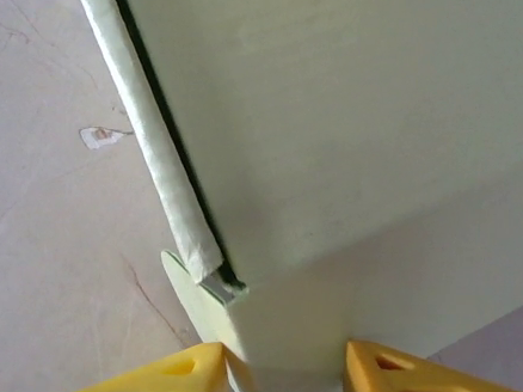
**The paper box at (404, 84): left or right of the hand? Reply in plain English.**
The paper box at (404, 84)? right.

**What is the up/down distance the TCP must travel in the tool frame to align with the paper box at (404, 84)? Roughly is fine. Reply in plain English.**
53 mm up relative to the gripper axis.

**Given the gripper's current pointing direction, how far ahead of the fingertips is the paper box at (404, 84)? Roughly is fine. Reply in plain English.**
13 mm from the fingertips.

